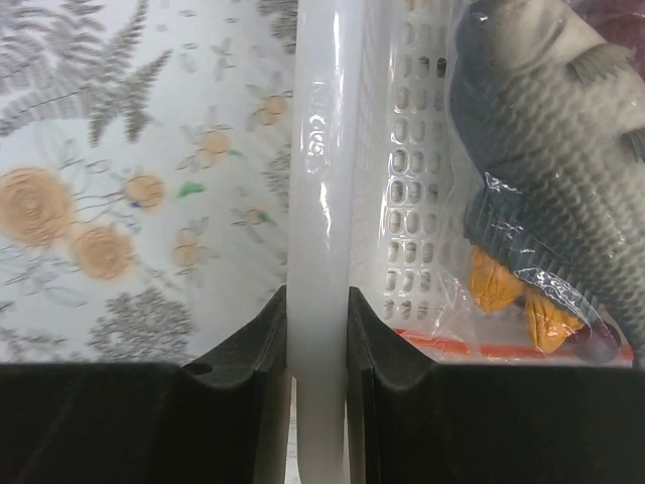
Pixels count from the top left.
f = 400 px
The z-distance from the camera to the grey fish at <543, 152> is 13.9cm.
The lateral shift required before the jaws line up with the grey fish at <543, 152> is 7.9cm to the right.
Distance from the fingertips to the red-orange zip strip at <474, 349>: 11.2cm.
